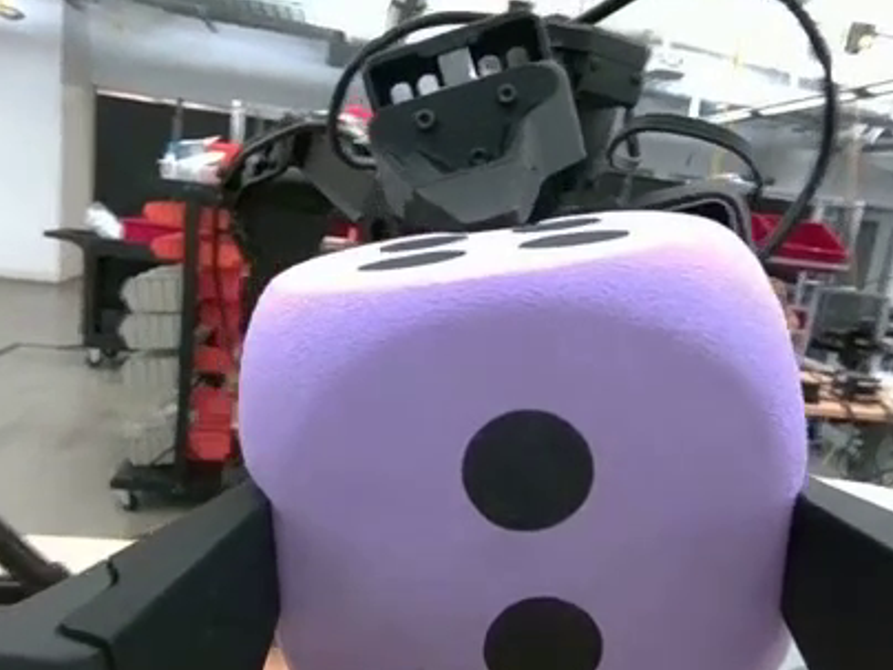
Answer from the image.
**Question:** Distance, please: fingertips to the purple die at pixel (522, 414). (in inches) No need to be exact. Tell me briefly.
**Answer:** Roughly 1in.

